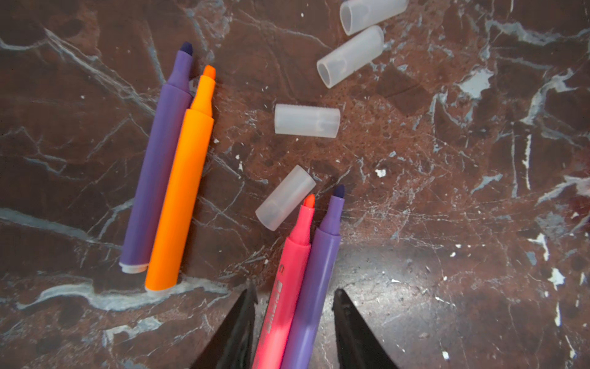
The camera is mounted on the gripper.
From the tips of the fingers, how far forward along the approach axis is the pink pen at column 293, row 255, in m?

About 0.024 m.

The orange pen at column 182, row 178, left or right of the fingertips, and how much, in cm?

6.0 cm left.

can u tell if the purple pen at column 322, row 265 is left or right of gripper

Right.

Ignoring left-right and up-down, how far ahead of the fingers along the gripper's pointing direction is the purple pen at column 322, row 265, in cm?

About 2.1 cm.

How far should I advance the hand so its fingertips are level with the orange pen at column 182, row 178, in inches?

About 1.6 in.

